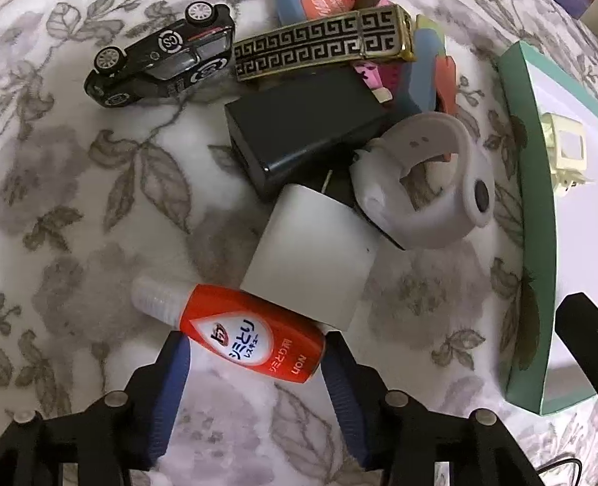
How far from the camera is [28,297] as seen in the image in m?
0.11

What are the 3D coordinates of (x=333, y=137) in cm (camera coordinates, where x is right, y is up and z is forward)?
(1.2, 3.4, 10.0)

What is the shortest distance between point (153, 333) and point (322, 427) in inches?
3.38

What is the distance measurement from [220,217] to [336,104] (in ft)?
0.21

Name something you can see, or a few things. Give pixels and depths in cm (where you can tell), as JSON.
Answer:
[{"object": "black box", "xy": [306, 125], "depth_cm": 9.8}, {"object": "white block", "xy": [311, 264], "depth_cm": 10.7}, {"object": "black toy car", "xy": [161, 58], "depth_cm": 10.6}, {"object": "red bottle", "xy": [249, 337], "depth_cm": 10.3}, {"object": "gold patterned strap", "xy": [321, 42], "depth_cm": 10.3}, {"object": "grey watch band", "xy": [435, 192]}]

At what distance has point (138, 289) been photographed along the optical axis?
0.11 meters

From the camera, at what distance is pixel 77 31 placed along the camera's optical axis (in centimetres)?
12.6

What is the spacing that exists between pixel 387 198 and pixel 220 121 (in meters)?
0.08

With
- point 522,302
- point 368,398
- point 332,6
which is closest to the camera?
point 368,398

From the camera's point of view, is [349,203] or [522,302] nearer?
[349,203]

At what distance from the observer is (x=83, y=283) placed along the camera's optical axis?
0.12 meters

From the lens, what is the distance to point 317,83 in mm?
101

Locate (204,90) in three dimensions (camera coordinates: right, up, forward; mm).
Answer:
(-43, 73, 134)

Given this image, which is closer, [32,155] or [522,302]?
[32,155]

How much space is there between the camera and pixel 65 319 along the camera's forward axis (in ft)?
0.36

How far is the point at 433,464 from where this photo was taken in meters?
0.05

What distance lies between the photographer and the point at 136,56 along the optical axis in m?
0.10

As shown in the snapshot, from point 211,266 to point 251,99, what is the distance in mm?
68
